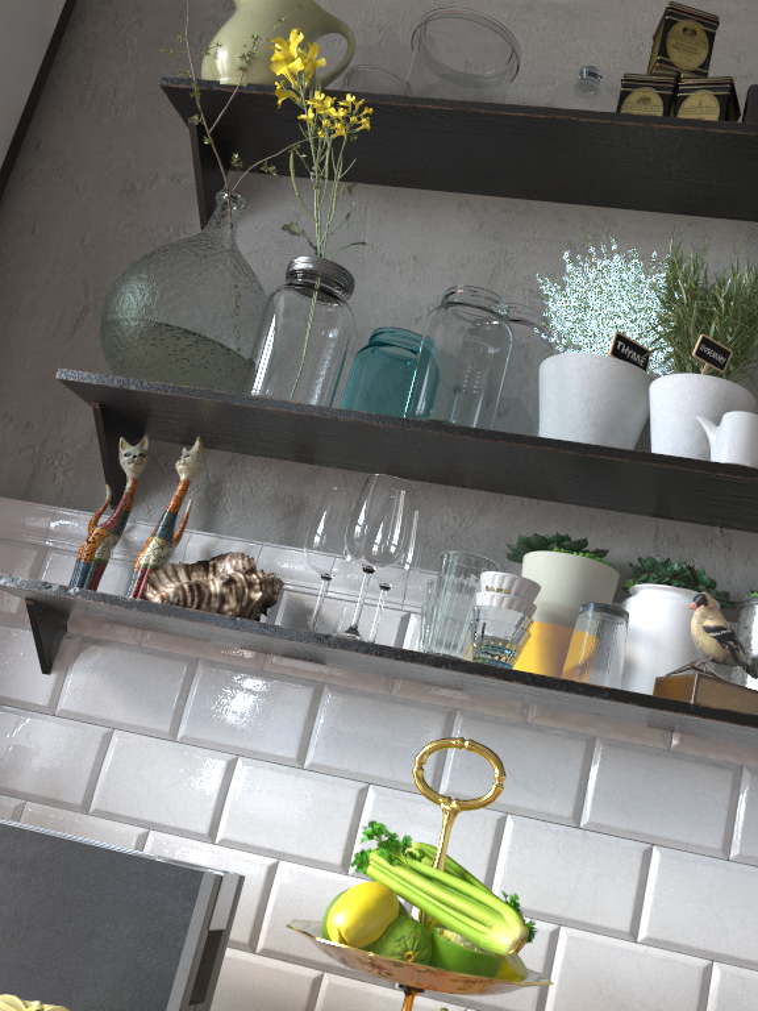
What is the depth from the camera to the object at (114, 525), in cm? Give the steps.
Opposite edges: (144, 436), (87, 589)
Physical size across the view ≈ 23.7 cm
Size in pixels = √((144 − 87)² + (589 − 436)²) = 163 px
Focal length ≈ 1170 px
Depth = focal length × physical size / size in pixels = 1170 × 23.7 / 163 = 170.1 cm
